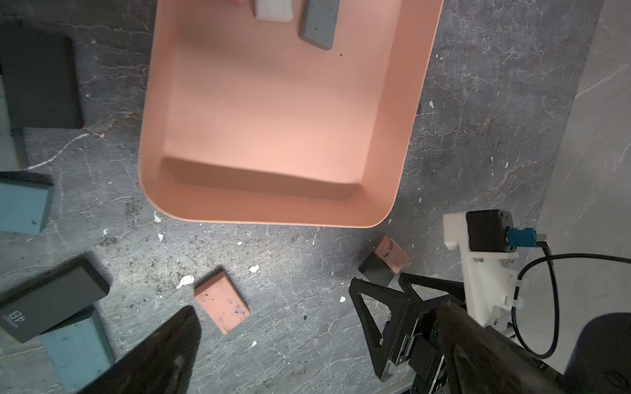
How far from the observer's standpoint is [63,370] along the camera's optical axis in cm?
16.0

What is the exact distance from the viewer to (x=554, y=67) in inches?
14.81

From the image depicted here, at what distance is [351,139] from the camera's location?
222 millimetres

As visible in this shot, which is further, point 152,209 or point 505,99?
point 505,99

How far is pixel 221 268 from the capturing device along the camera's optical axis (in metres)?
0.199

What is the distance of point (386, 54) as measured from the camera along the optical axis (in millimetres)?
217

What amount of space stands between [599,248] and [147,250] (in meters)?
0.695

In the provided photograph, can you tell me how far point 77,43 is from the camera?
13.0cm

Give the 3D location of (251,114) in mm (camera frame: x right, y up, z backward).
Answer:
(-47, 56, -177)

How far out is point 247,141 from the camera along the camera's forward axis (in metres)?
0.181

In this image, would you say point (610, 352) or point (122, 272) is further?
point (122, 272)

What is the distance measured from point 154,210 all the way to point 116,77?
7.8 cm

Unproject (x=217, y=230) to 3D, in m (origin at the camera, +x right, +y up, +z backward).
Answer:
(-0.075, -0.023, -0.190)

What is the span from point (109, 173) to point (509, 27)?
444 millimetres

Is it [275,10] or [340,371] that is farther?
[340,371]

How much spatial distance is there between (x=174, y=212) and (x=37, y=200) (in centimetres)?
7.1

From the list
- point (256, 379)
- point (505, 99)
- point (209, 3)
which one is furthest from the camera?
point (505, 99)

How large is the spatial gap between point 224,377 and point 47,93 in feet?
0.757

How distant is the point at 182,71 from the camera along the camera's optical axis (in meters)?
0.151

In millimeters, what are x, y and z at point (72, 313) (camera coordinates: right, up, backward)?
(-146, -65, -153)

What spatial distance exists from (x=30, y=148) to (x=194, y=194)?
0.083 metres

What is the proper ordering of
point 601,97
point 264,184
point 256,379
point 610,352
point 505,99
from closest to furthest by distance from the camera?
1. point 610,352
2. point 264,184
3. point 256,379
4. point 505,99
5. point 601,97

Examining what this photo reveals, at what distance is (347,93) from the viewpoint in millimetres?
208
